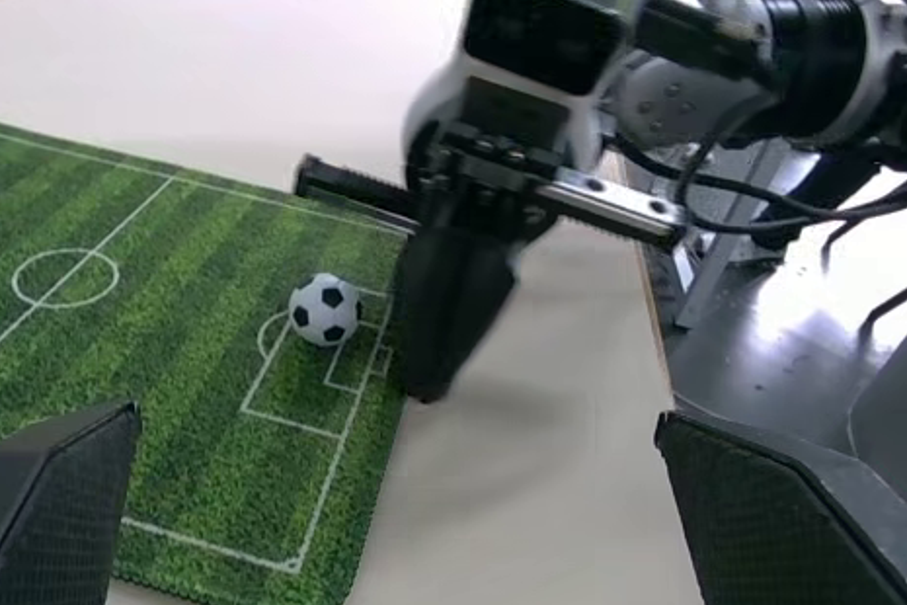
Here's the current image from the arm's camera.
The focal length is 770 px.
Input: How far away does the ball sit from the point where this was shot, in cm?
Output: The ball sits 23.9 centimeters from the camera.
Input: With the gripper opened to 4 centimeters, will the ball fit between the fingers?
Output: Yes
